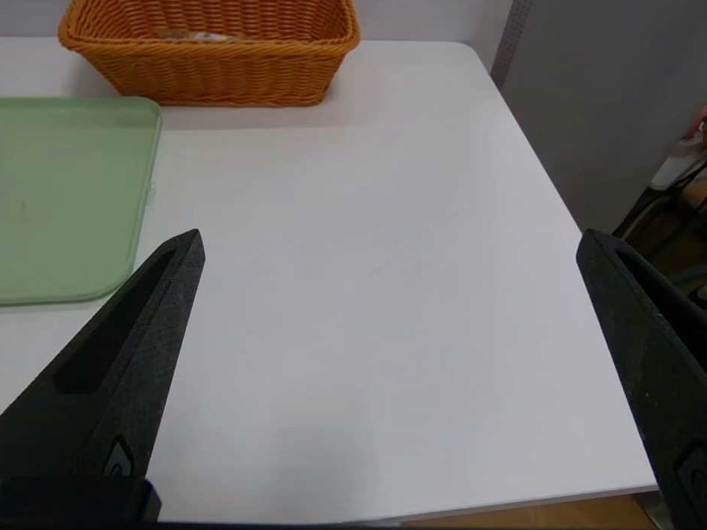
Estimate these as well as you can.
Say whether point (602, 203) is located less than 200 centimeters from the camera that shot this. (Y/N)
Y
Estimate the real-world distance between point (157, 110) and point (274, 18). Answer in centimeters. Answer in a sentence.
Point (274, 18) lies at a distance from point (157, 110) of about 20.1 centimeters.
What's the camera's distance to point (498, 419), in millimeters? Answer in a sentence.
The camera is separated from point (498, 419) by 334 millimeters.
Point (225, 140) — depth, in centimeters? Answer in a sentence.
Point (225, 140) is at a depth of 50.7 centimeters.
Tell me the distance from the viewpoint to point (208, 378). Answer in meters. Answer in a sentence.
Point (208, 378) sits 0.336 meters from the camera.
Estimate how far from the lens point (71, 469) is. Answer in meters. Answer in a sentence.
Point (71, 469) lies at roughly 0.061 meters from the camera.
